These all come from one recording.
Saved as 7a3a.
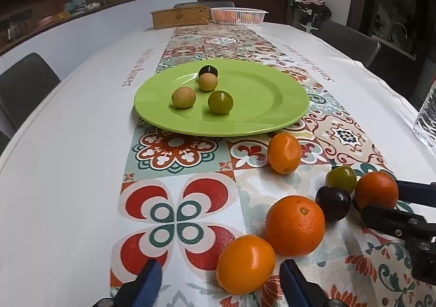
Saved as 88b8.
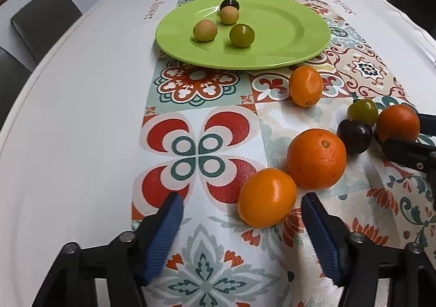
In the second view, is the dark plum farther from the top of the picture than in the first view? no
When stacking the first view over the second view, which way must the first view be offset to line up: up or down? up
